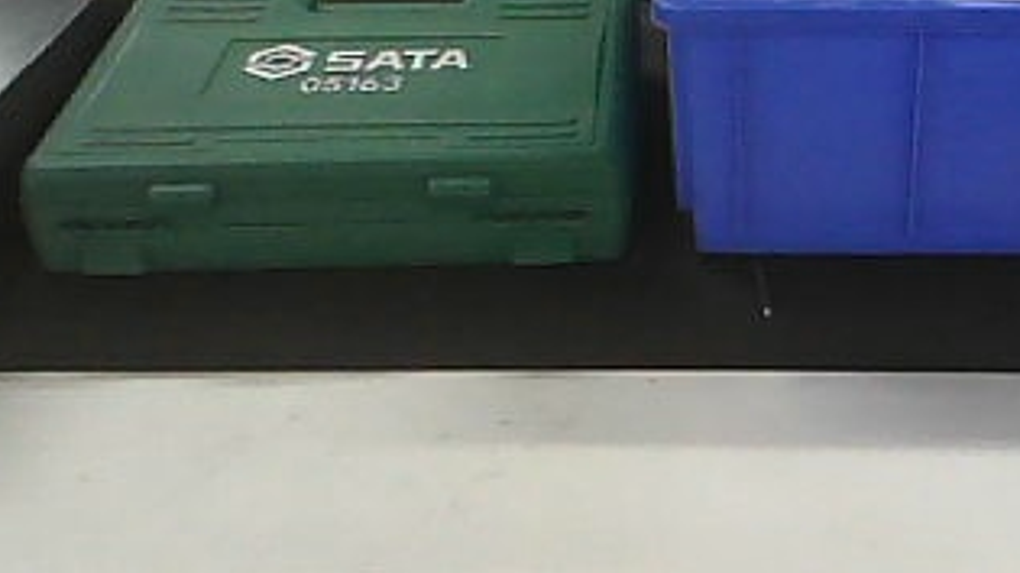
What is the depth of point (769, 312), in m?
0.92
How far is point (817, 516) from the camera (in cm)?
81.9
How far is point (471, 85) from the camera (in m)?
0.99
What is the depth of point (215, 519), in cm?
81.7
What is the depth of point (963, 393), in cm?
90.3
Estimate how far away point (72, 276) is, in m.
0.94
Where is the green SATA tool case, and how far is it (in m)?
(186, 127), 0.948 m
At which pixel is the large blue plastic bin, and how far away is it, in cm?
(892, 30), 86.3 cm
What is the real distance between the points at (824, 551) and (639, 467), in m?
0.12
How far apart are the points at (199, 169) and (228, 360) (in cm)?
11.3
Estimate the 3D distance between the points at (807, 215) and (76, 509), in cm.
42.2
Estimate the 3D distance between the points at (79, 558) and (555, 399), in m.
0.25
